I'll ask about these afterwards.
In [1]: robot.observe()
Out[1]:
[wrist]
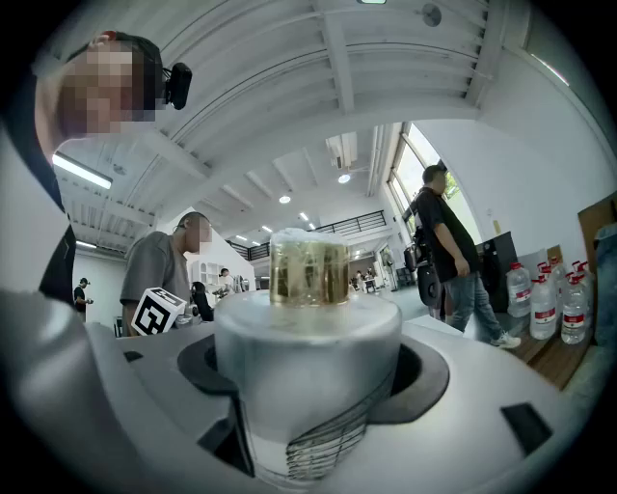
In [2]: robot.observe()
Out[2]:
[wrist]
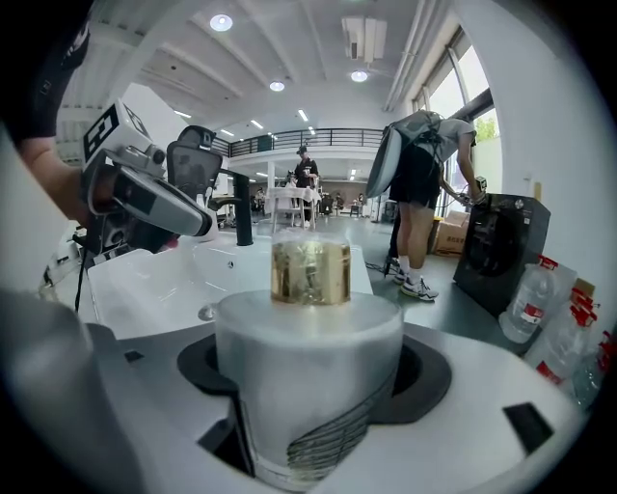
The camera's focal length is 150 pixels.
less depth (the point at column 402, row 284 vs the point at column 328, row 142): point at column 402, row 284
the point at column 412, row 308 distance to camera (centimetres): 80
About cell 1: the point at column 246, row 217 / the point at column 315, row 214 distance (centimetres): 415
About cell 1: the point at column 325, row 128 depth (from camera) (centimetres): 132
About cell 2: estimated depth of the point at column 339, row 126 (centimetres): 512
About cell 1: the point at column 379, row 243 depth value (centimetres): 745
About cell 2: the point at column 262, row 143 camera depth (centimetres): 591
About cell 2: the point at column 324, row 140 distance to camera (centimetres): 540
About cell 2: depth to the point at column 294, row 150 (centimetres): 570
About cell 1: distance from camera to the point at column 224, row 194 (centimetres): 637
